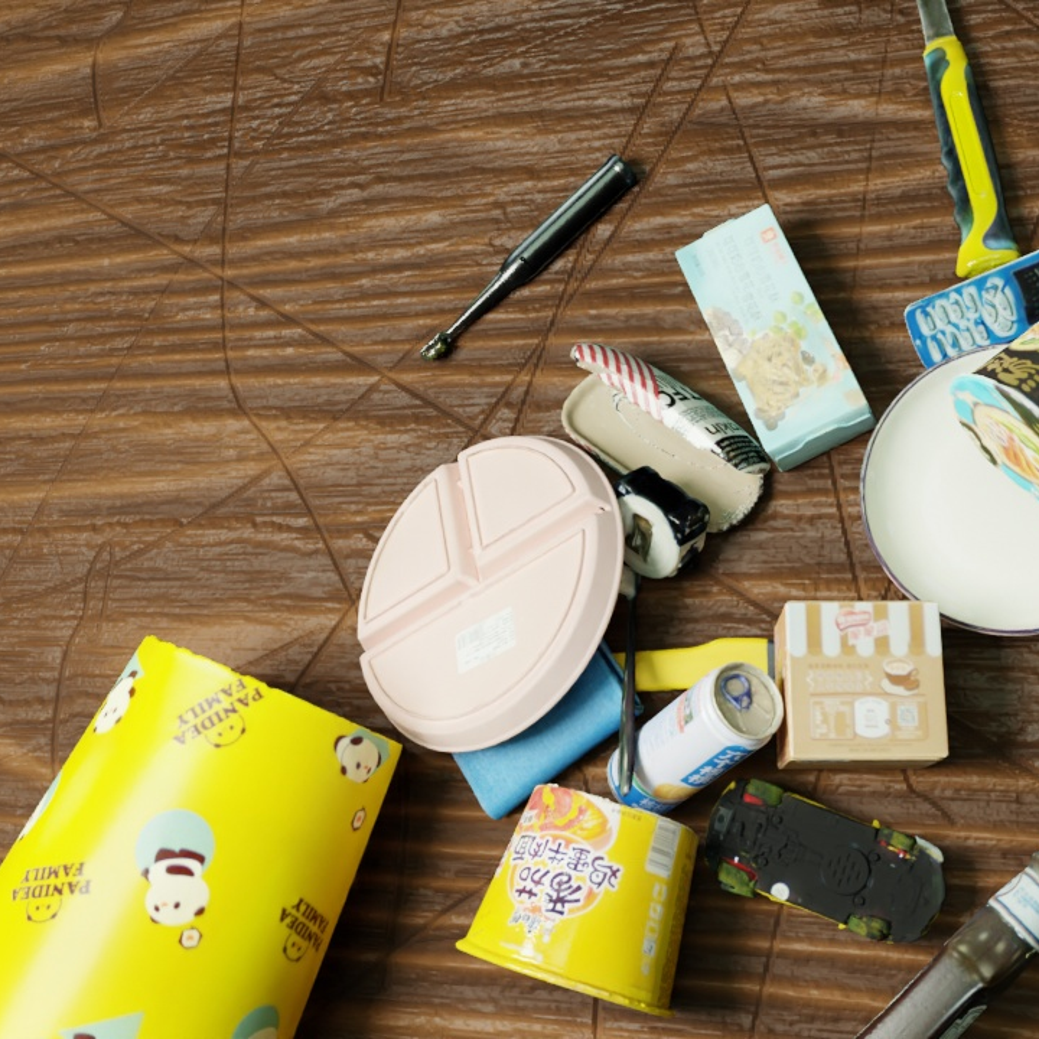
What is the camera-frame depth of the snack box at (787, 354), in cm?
91.2
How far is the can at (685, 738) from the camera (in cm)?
81.6
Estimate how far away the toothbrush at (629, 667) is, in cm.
85.9
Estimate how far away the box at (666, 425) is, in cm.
91.4
